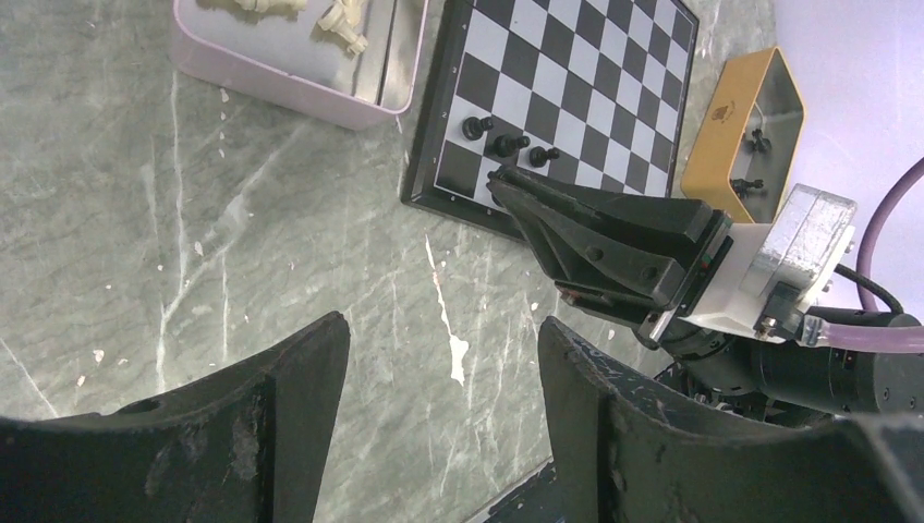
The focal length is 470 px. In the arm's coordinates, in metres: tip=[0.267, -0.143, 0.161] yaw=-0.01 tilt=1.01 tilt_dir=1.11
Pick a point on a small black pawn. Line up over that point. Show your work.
Small black pawn: at (476, 125)
Going straight down, the gripper lands at: (298, 288)
Gap right in the image ≈ 0.111 m
Gap up in the image ≈ 0.108 m
Image right, in the arm's axes = (cos(yaw), sin(yaw)) = (cos(-0.01), sin(-0.01)) = (1.000, -0.010)
Image up, in the arm's axes = (-sin(yaw), cos(yaw)) = (0.010, 1.000)
Move = gap right · image right + gap up · image up = 0.111 · (1.000, -0.010) + 0.108 · (0.010, 1.000) = (0.112, 0.107) m
New position = tip + move = (0.267, -0.143) + (0.112, 0.107) = (0.379, -0.036) m
Length of the move = √(0.112² + 0.107²) = 0.155 m
Lined up to begin with (within 0.02 m)? 0.155 ≥ 0.02, so no
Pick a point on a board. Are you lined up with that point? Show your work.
Board: at (569, 68)
Going straight down, the gripper lands at: (298, 288)
Gap right in the image ≈ 0.205 m
Gap up in the image ≈ 0.171 m
Image right, in the arm's axes = (cos(yaw), sin(yaw)) = (cos(-0.01), sin(-0.01)) = (1.000, -0.010)
Image up, in the arm's axes = (-sin(yaw), cos(yaw)) = (0.010, 1.000)
Move = gap right · image right + gap up · image up = 0.205 · (1.000, -0.010) + 0.171 · (0.010, 1.000) = (0.207, 0.169) m
New position = tip + move = (0.267, -0.143) + (0.207, 0.169) = (0.474, 0.026) m
Length of the move = √(0.207² + 0.169²) = 0.267 m
Lined up (within 0.02 m)? 0.267 ≥ 0.02, so no
